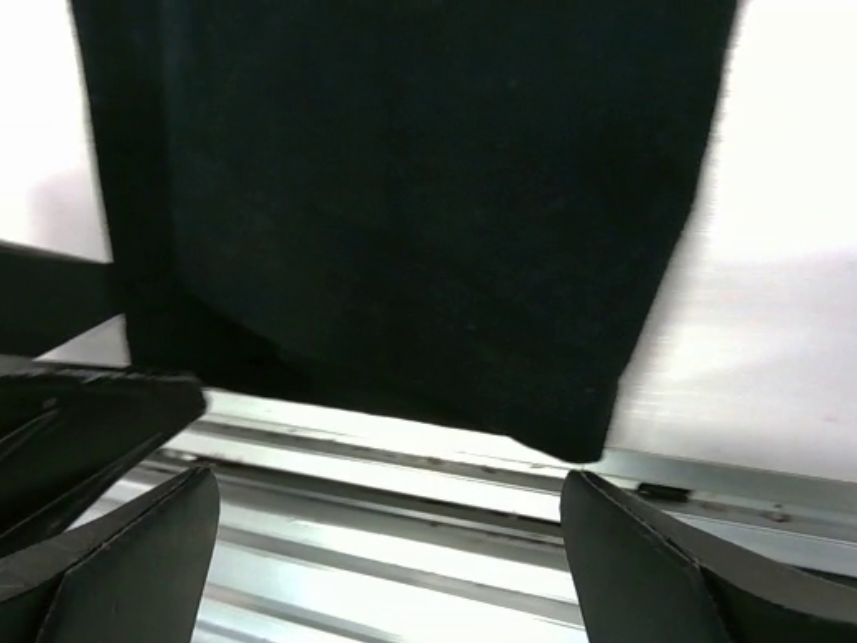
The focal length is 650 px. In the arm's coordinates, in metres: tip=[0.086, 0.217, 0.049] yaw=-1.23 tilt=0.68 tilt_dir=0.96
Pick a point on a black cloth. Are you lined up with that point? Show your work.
Black cloth: pixel (388, 206)
Spot straight below the gripper: (443, 414)
Error right in the picture ≈ -0.016 m
Error up in the picture ≈ 0.057 m
Picture right, in the arm's axes = (cos(yaw), sin(yaw)) = (cos(-1.23), sin(-1.23)) = (0.334, -0.942)
Picture up, in the arm's axes = (-sin(yaw), cos(yaw)) = (0.942, 0.334)
Move = error right × picture right + error up × picture up = -0.016 × (0.334, -0.942) + 0.057 × (0.942, 0.334) = (0.048, 0.034) m
Target = tip + move = (0.086, 0.217) + (0.048, 0.034) = (0.134, 0.251) m
Distance to move = √(0.048² + 0.034²) = 0.059 m
Lined up (within 0.02 m)? 0.059 ≥ 0.02, so no
